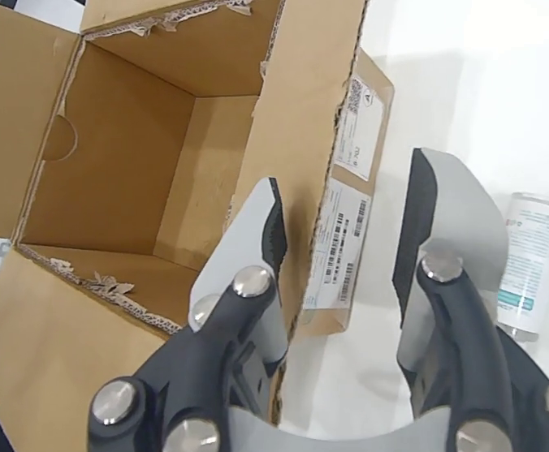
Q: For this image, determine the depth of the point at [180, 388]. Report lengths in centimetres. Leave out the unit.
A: 7.6
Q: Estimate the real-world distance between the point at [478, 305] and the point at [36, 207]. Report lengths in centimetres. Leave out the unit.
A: 43.2
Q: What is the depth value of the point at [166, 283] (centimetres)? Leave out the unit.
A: 37.7
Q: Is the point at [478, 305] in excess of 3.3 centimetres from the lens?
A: yes
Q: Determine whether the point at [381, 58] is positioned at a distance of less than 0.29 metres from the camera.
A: no
